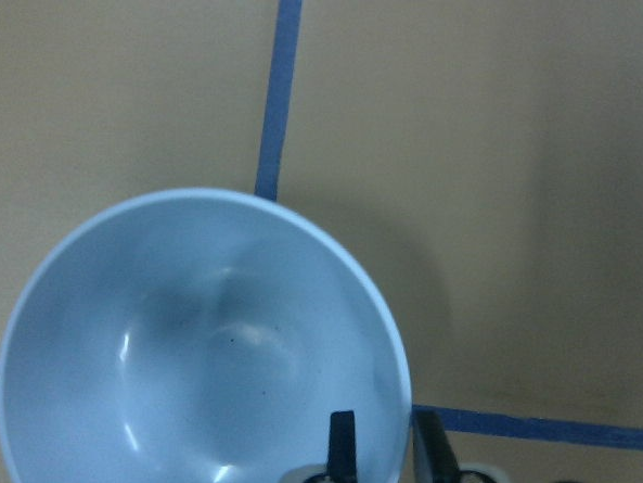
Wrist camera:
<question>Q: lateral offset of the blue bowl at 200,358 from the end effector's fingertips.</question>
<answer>2.8 in left or so.</answer>
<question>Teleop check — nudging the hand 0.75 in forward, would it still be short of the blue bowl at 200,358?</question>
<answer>yes</answer>
